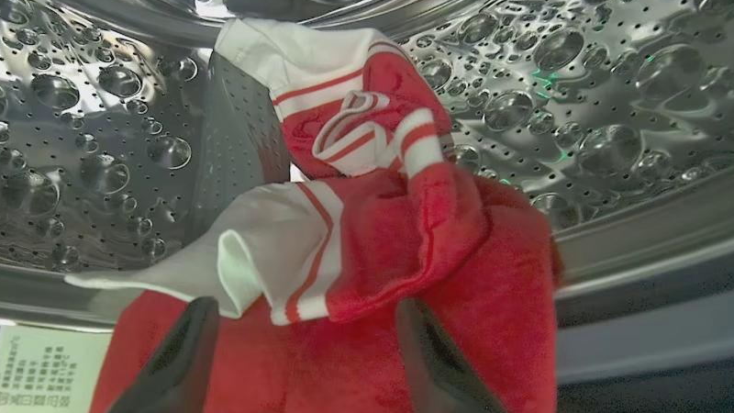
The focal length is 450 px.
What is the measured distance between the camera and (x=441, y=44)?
331 mm

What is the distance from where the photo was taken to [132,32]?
31.1 centimetres

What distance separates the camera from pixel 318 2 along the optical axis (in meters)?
0.336

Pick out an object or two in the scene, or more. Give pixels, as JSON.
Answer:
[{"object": "white care label", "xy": [45, 372]}]

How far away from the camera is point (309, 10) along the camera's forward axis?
0.339 metres

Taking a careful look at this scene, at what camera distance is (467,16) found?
0.324 meters

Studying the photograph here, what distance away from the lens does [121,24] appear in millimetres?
307
